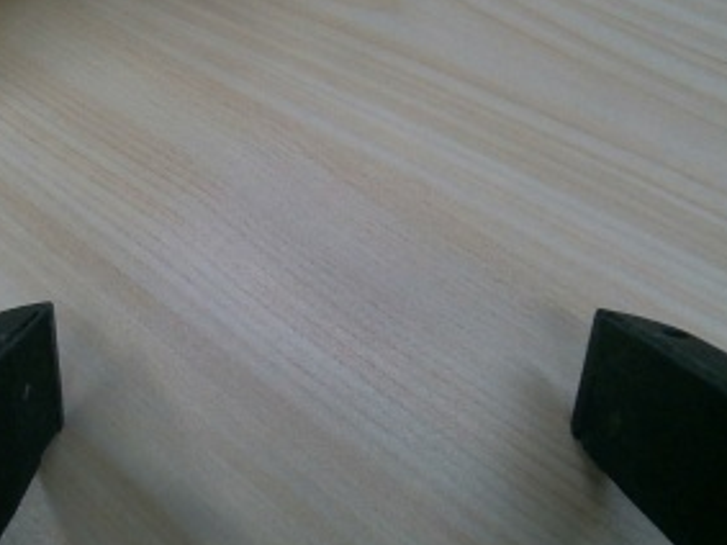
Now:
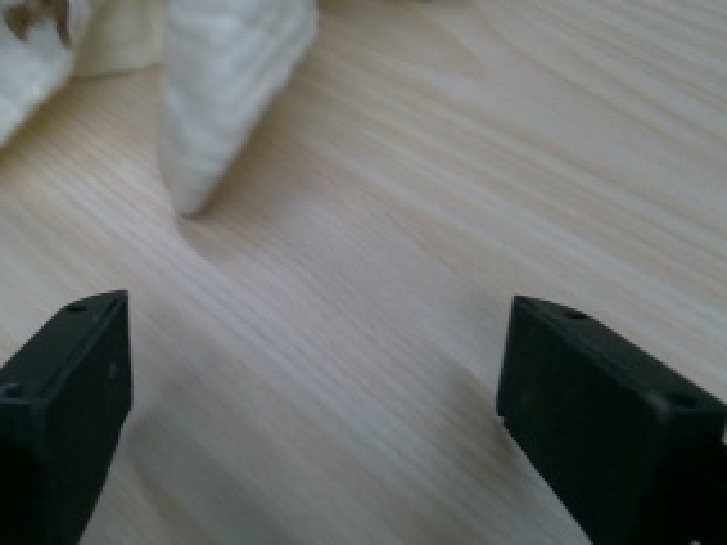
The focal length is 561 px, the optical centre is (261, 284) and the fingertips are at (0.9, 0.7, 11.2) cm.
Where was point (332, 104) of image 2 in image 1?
[232, 34]
